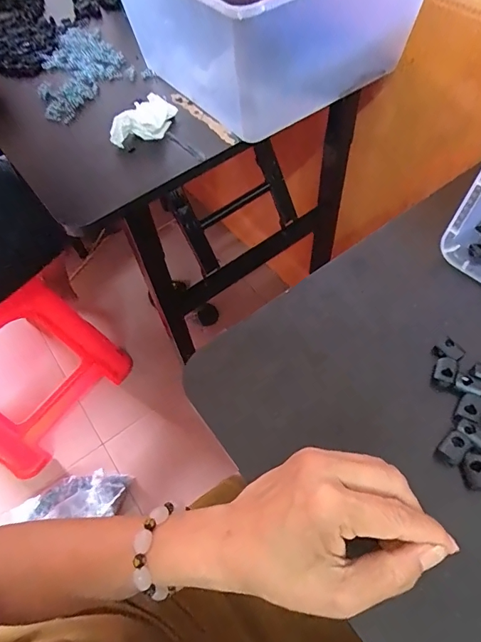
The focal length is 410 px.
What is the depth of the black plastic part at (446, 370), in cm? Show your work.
Endpoints: (445, 357), (445, 387)
Real span ≈ 2.3 cm
Span in the image = 387 − 357 = 30 px
Distance from the camera = focal length × real span / span in the image = 410 × 2.3 / 30 = 31.4 cm
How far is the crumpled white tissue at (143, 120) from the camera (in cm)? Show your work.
Endpoints: (114, 145), (171, 104)
Real span ≈ 8.5 cm
Span in the image = √((171 − 114)² + (145 − 104)²) = 70 px
Distance from the camera = focal length × real span / span in the image = 410 × 8.5 / 70 = 49.8 cm
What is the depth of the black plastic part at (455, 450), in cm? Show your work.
Endpoints: (463, 434), (443, 462)
Real span ≈ 2.3 cm
Span in the image = √((463 − 443)² + (462 − 434)²) = 34 px
Distance from the camera = focal length × real span / span in the image = 410 × 2.3 / 34 = 27.7 cm
